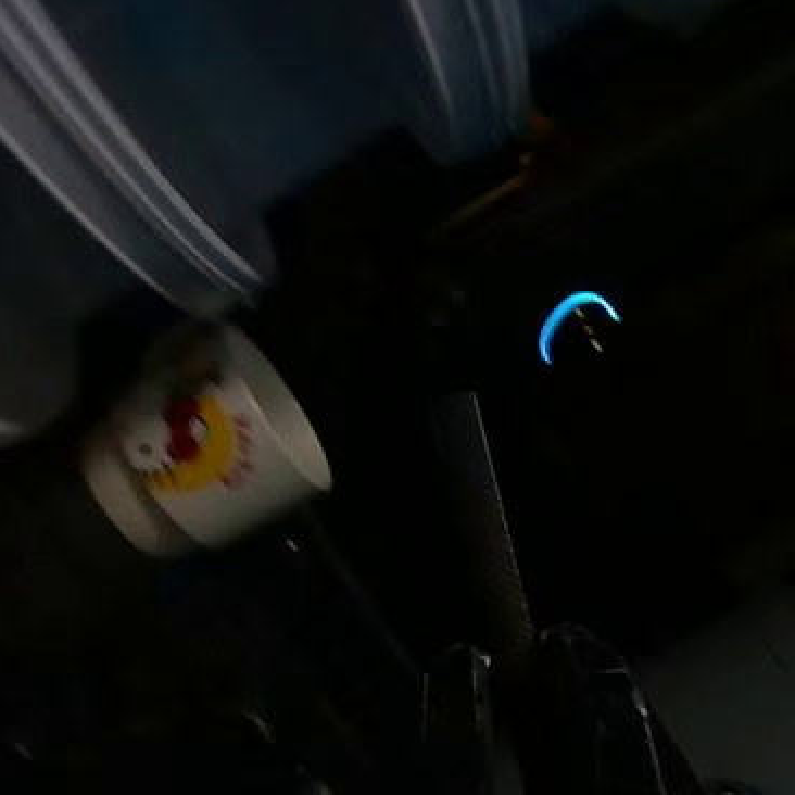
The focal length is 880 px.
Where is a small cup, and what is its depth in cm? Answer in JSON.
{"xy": [211, 450], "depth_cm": 36.0}
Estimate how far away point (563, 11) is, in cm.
35.1
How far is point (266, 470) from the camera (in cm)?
36.5
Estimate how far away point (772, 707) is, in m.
0.376
